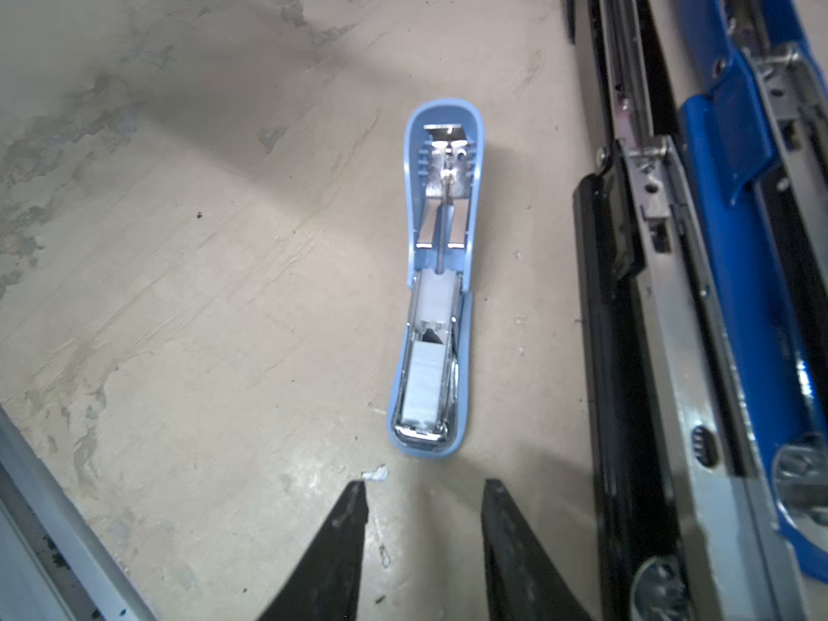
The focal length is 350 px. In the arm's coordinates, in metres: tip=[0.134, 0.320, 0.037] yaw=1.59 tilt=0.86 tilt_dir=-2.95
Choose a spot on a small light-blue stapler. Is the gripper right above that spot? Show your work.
Small light-blue stapler: at (435, 290)
Spot straight below the gripper: (437, 494)
Offset right in the picture ≈ 0.003 m
Offset up in the picture ≈ 0.063 m
Picture right, in the arm's axes = (cos(yaw), sin(yaw)) = (cos(1.59), sin(1.59)) = (-0.019, 1.000)
Picture up, in the arm's axes = (-sin(yaw), cos(yaw)) = (-1.000, -0.019)
Move = offset right * picture right + offset up * picture up = 0.003 * (-0.019, 1.000) + 0.063 * (-1.000, -0.019) = (-0.063, 0.002) m
New position = tip + move = (0.134, 0.320) + (-0.063, 0.002) = (0.071, 0.322) m
Length of the move = sqrt((-0.063)^2 + 0.002^2) = 0.063 m
Lined up (within 0.02 m)? 0.063 >= 0.02, so no
